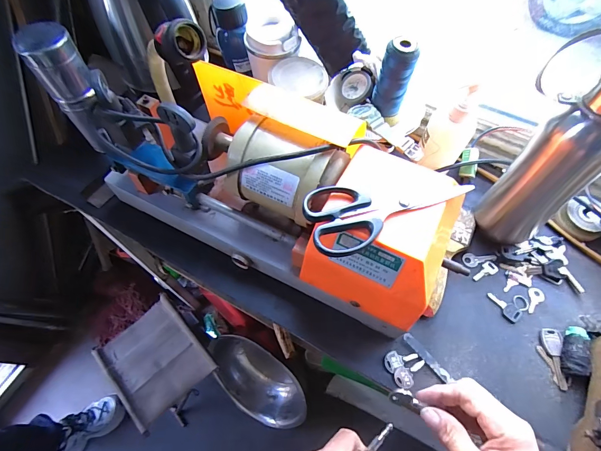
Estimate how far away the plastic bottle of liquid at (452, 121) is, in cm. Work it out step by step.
Edges: (474, 83), (431, 169)
Actual size ≈ 13.3 cm
Size in the image = sqrt((474 - 431)^2 + (169 - 83)^2) = 96 px
Focal length ≈ 340 px
Depth = focal length * actual size / size in the image = 340 * 13.3 / 96 = 47.1 cm
